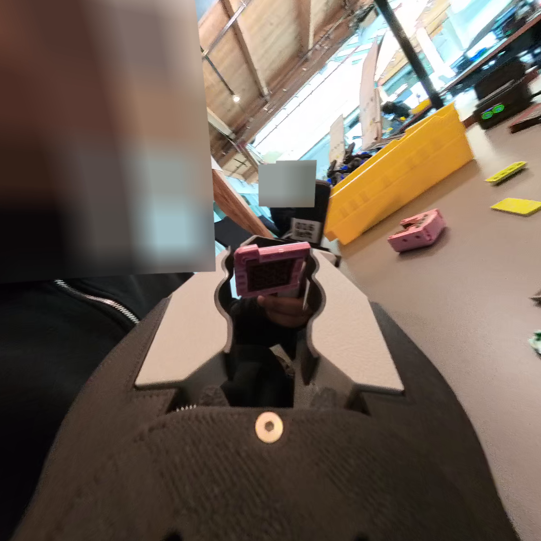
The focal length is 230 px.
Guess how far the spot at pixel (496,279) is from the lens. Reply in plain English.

Maybe 17.3 centimetres.

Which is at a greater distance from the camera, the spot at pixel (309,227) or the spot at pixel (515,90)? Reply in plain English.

My answer is the spot at pixel (515,90).

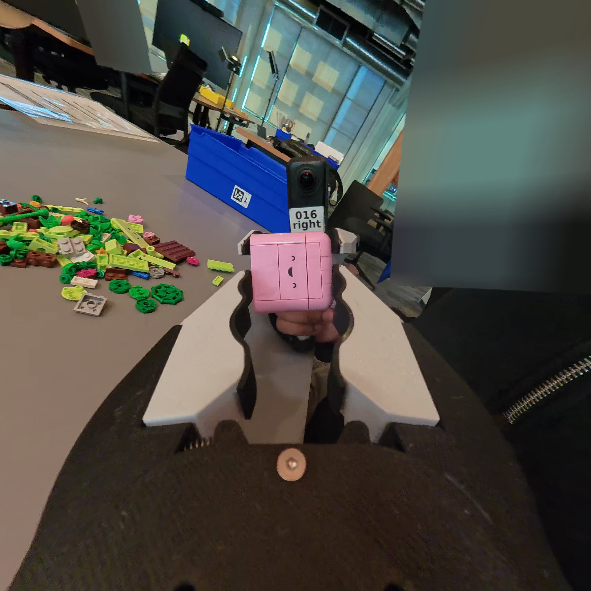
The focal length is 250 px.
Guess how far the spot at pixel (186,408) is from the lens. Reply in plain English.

Maybe 6.4 centimetres.

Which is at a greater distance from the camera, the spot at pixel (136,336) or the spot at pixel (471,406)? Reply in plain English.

My answer is the spot at pixel (136,336).

